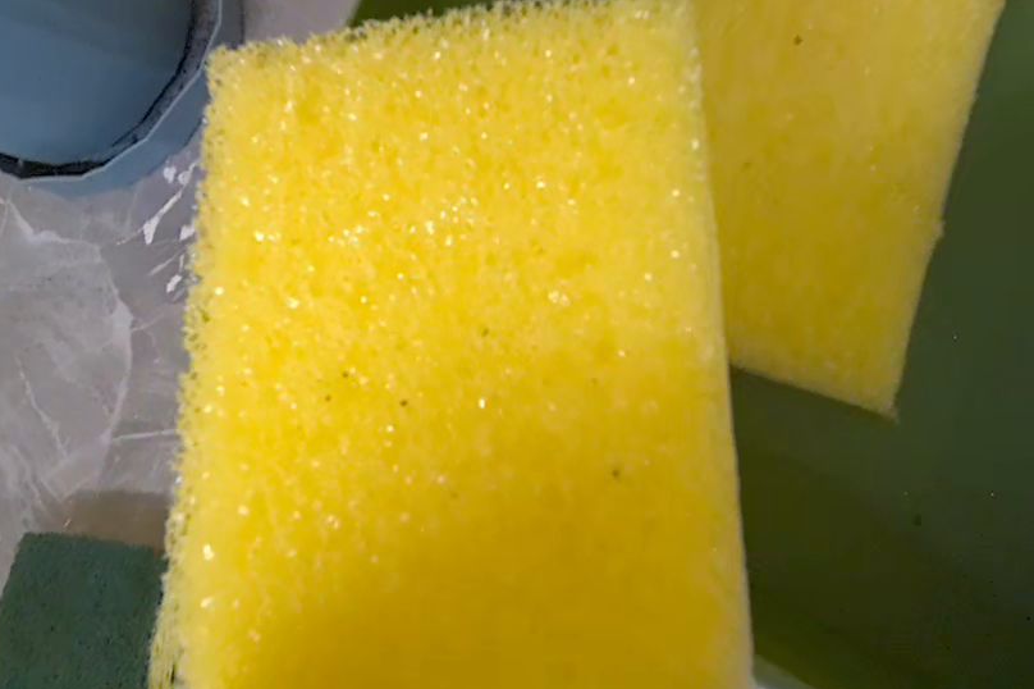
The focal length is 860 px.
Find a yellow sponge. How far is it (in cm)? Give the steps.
Location: (458, 550)
Edges: (170, 552), (736, 509)
Span in the image = sqrt((736 - 170)**2 + (552 - 509)**2) = 568 px
Real span ~ 6.2 cm
Depth = focal length * real span / span in the image = 860 * 6.2 / 568 = 9.4 cm
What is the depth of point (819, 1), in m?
0.174
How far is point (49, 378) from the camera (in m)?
0.342
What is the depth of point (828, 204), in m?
0.165
